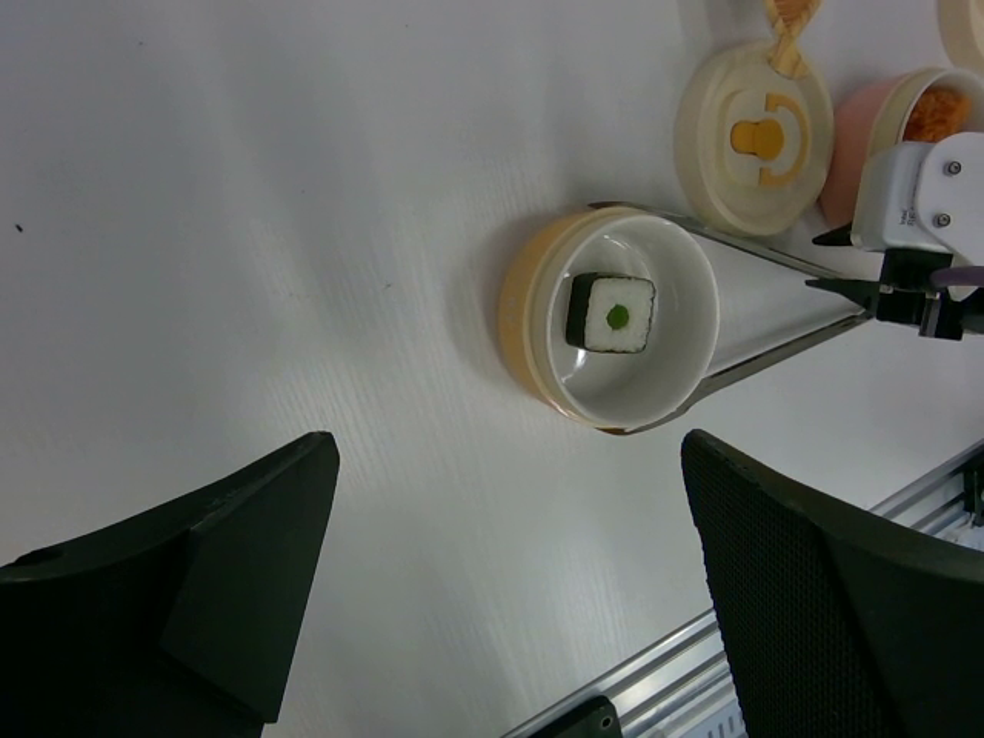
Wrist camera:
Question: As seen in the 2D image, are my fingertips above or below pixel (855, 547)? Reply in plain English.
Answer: The fingertips appear above pixel (855, 547) in the 2D image.

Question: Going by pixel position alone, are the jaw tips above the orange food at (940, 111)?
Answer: No.

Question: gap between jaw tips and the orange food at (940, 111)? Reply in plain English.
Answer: Measured from the fingertips, the orange food at (940, 111) is 41.5 centimeters away.

